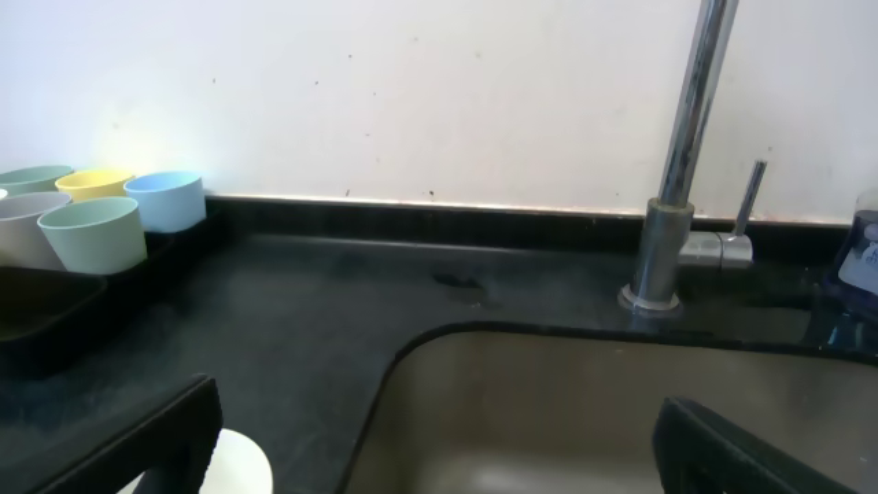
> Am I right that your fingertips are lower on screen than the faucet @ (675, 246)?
yes
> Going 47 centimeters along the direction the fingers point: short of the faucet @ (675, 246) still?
no
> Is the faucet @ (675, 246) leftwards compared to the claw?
no
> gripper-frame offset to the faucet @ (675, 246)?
20.0 centimeters to the right / 10.2 centimeters down / 27.5 centimeters forward
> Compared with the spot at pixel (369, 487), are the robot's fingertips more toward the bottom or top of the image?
top
